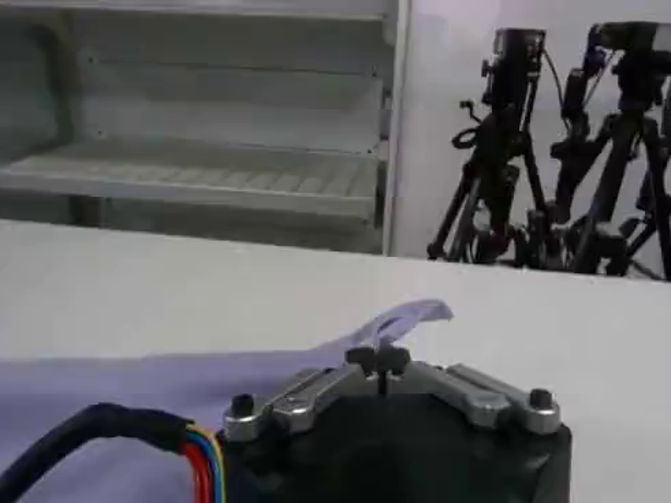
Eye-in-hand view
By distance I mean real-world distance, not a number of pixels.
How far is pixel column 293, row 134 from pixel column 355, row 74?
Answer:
approx. 9.2 inches
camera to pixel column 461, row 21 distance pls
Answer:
approx. 44.8 inches
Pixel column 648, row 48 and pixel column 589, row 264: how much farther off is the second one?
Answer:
approx. 5.2 inches
